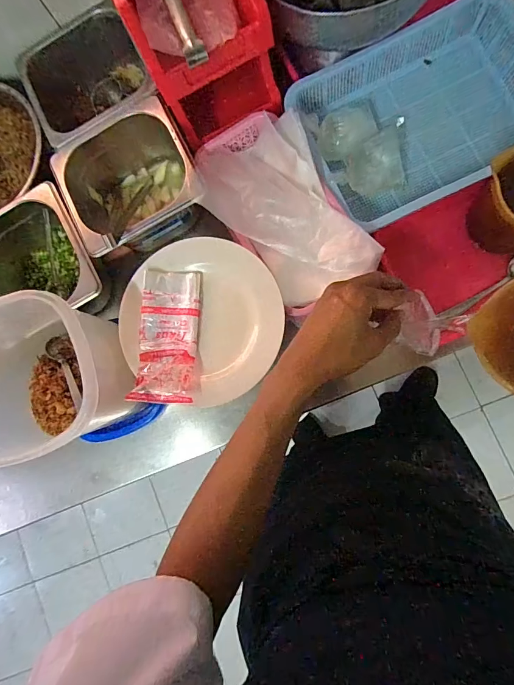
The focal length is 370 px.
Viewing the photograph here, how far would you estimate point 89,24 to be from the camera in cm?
52.8

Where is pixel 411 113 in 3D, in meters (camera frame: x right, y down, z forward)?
(0.214, -0.317, 0.514)

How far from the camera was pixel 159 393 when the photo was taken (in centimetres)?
42.1

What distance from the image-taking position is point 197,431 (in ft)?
1.781

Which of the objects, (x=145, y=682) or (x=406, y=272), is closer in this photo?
(x=145, y=682)

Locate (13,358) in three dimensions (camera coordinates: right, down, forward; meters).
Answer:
(-0.311, 0.020, 0.475)

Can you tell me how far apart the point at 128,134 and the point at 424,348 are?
495 millimetres

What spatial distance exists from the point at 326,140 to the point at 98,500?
58.61 inches

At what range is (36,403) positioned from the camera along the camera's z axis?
0.482 meters

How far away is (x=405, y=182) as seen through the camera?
509 mm

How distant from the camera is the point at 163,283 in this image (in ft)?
1.467

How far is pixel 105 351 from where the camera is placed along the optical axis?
50.5cm

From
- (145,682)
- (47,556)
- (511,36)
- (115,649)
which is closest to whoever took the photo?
(145,682)

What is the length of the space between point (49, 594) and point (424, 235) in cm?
178.0

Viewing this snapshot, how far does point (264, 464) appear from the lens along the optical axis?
0.326 meters

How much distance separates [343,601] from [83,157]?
0.600 metres

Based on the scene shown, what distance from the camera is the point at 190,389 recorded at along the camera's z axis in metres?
0.427

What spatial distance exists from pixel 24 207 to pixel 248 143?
0.344 m

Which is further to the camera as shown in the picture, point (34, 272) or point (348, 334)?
point (34, 272)

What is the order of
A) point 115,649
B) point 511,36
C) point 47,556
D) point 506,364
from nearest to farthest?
point 115,649, point 506,364, point 511,36, point 47,556

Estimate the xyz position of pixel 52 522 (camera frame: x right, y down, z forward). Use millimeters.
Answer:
(-803, 707, 1461)

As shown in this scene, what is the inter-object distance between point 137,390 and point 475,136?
54.2 centimetres

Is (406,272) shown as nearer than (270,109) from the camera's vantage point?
No
